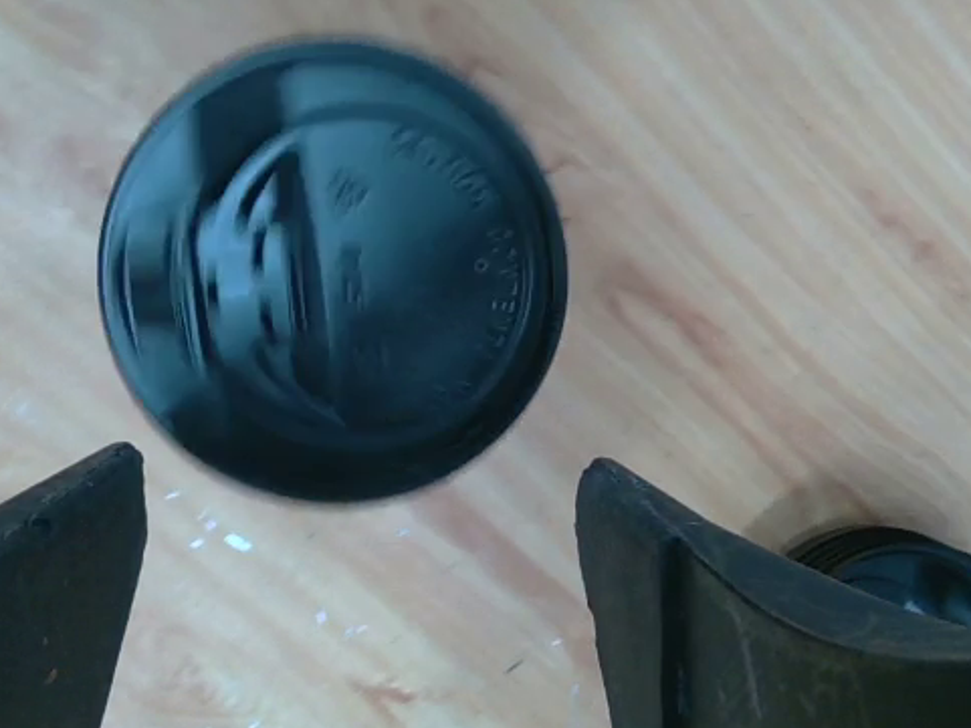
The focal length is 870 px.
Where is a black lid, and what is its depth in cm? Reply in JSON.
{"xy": [334, 261], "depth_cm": 15.2}
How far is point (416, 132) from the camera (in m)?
0.149
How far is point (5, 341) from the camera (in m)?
0.268
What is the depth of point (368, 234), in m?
0.151
